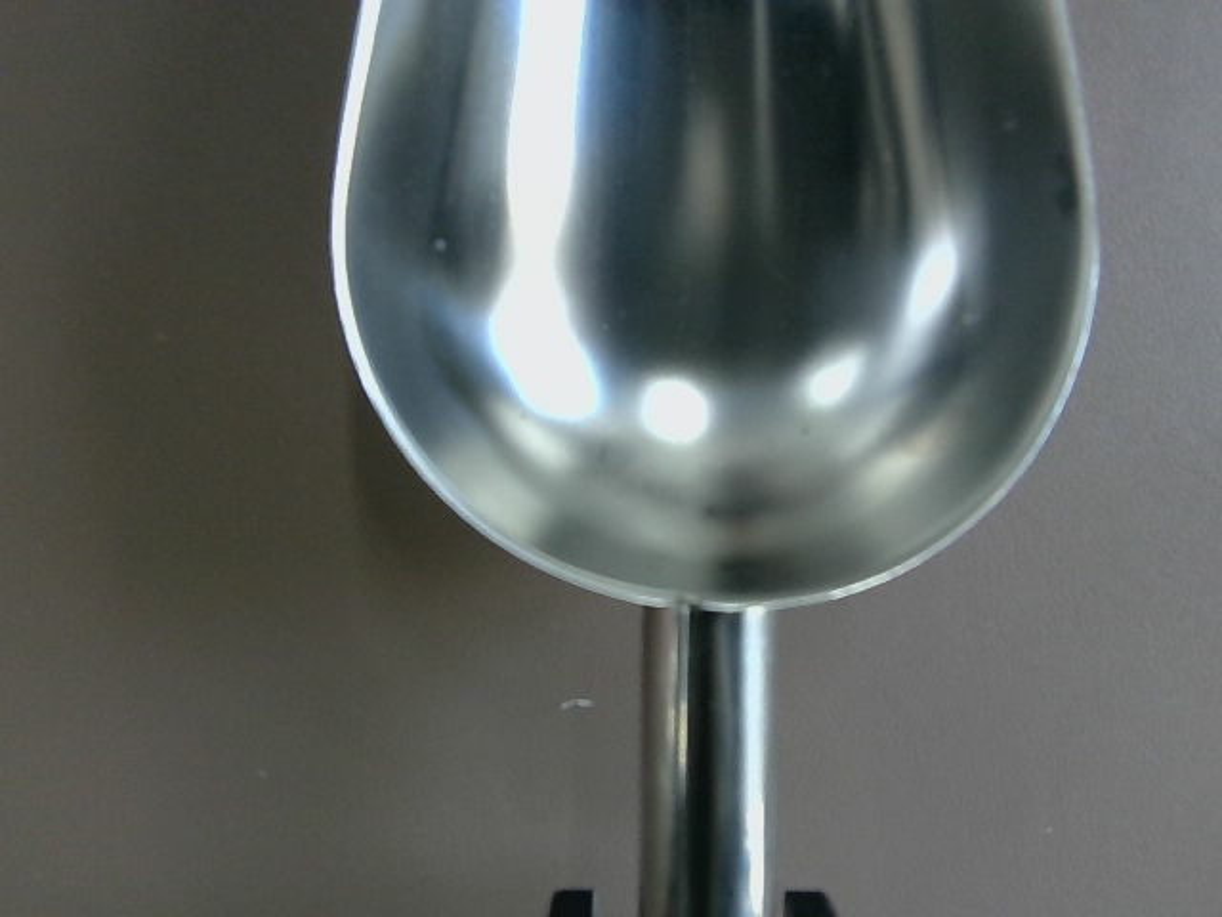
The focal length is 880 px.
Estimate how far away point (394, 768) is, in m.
0.17
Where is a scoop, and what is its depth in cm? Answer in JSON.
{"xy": [715, 285], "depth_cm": 13.9}
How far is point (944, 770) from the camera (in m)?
0.17
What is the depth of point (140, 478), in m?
0.15
